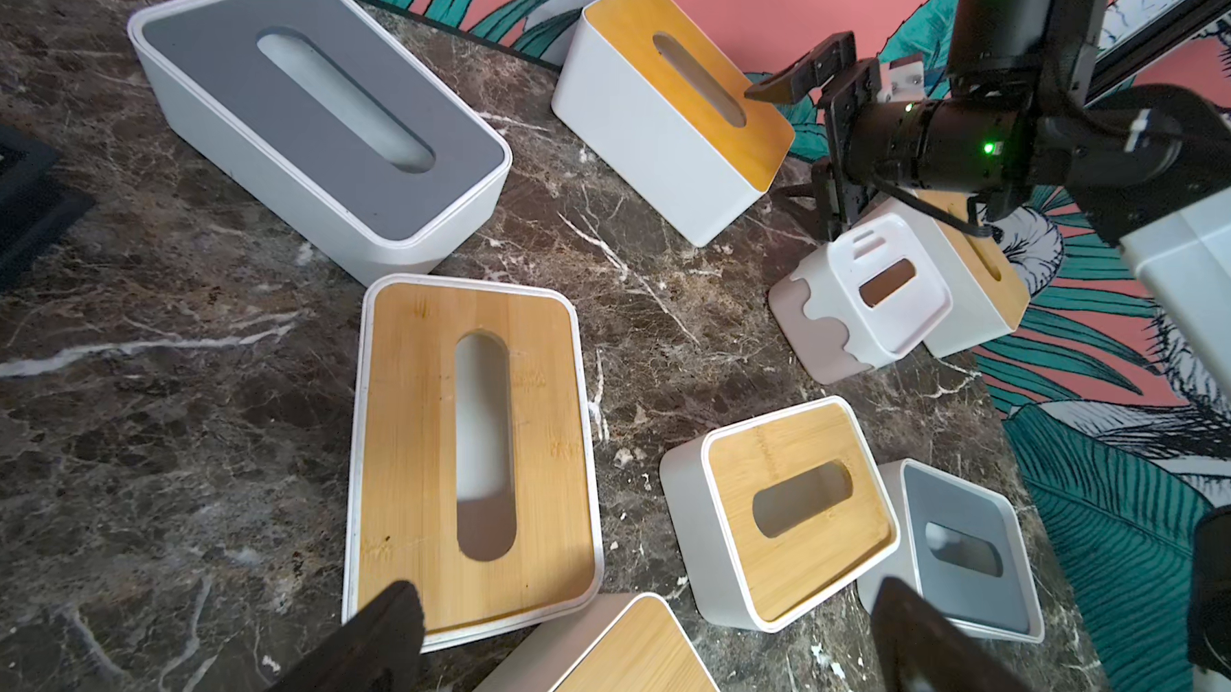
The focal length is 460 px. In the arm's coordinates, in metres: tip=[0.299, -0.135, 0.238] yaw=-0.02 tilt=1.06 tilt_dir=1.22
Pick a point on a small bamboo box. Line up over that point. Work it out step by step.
Small bamboo box: pixel (472, 517)
Spot straight below the gripper: (472, 608)
Error right in the image ≈ -0.005 m
Error up in the image ≈ 0.040 m
Image right, in the arm's axes = (cos(yaw), sin(yaw)) = (cos(-0.02), sin(-0.02)) = (1.000, -0.020)
Image up, in the arm's axes = (-sin(yaw), cos(yaw)) = (0.020, 1.000)
Move = error right × image right + error up × image up = -0.005 × (1.000, -0.020) + 0.040 × (0.020, 1.000) = (-0.004, 0.040) m
New position = tip + move = (0.299, -0.135) + (-0.004, 0.040) = (0.295, -0.095) m
Distance to move = √((-0.004)² + 0.040²) = 0.040 m
Lined up already (within 0.02 m)? 0.040 ≥ 0.02, so no
